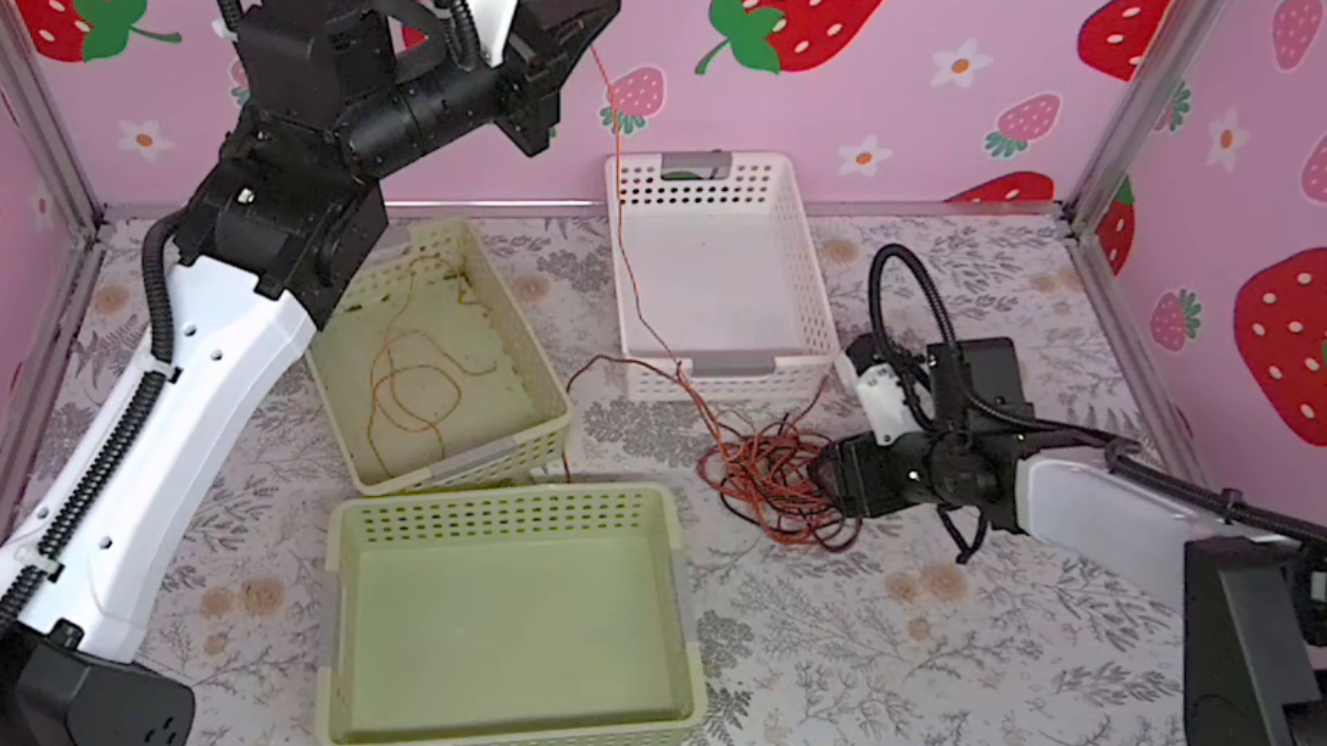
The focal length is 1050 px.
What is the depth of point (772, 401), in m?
1.06
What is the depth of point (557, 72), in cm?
55.6
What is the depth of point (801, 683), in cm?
88.4
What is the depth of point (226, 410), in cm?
48.9
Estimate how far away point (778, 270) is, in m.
1.20
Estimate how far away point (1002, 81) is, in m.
1.14
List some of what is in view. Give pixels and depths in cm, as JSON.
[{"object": "large green basket", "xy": [463, 623], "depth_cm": 91.7}]
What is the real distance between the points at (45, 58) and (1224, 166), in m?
1.20
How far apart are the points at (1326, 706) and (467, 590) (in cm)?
62.8
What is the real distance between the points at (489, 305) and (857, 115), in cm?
46.2
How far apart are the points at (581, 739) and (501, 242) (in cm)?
57.9
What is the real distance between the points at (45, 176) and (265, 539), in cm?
52.6
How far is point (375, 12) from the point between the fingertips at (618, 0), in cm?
18.4
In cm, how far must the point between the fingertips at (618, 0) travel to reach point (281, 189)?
23.9
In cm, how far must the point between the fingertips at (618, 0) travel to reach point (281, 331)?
28.8
